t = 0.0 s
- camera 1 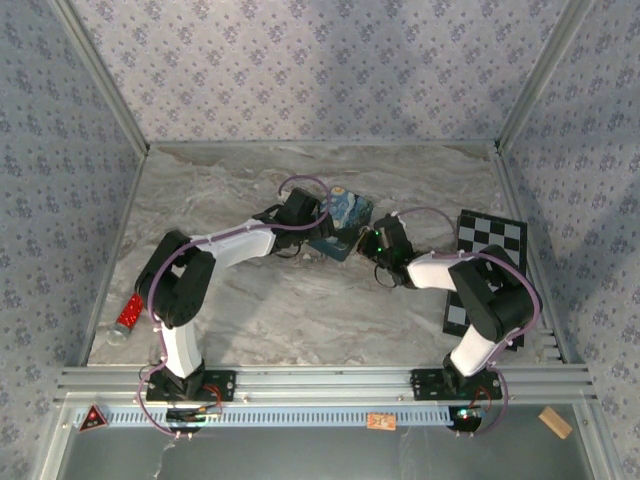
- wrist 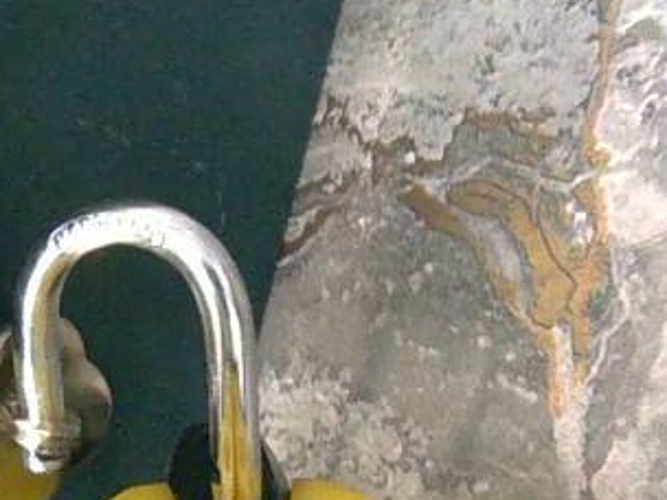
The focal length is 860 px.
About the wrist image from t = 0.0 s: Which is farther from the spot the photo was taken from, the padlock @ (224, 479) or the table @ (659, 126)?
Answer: The table.
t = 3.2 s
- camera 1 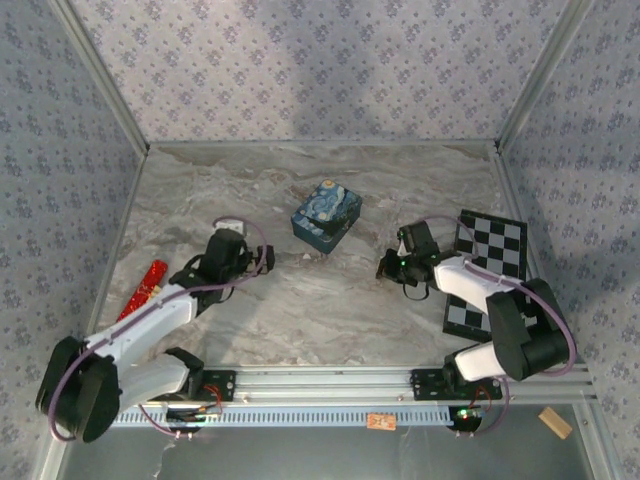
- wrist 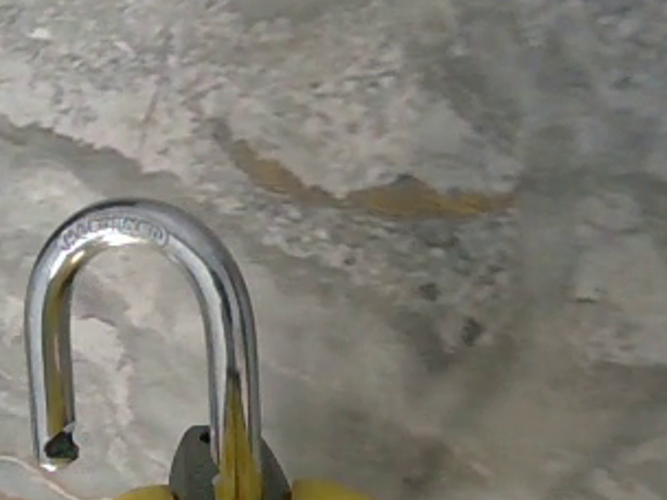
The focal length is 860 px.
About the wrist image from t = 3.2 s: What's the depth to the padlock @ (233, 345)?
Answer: 0.082 m.
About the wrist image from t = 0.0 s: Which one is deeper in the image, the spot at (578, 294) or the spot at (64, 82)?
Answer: The spot at (578, 294).
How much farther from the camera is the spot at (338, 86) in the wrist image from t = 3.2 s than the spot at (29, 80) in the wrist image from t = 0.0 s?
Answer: 0.028 m.
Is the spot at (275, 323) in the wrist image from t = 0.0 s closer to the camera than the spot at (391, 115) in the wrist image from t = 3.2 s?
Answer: No.
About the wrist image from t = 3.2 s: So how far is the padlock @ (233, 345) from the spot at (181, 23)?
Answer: 0.052 m.
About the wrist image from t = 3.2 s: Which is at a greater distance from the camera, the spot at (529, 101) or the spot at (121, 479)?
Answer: The spot at (121, 479).
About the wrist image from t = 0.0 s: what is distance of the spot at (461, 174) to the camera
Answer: 0.116 m.
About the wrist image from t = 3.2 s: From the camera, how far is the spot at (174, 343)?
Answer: 0.123 m.
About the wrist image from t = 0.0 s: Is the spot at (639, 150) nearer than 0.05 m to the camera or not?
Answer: No.
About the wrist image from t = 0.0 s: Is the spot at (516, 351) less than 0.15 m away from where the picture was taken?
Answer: Yes.
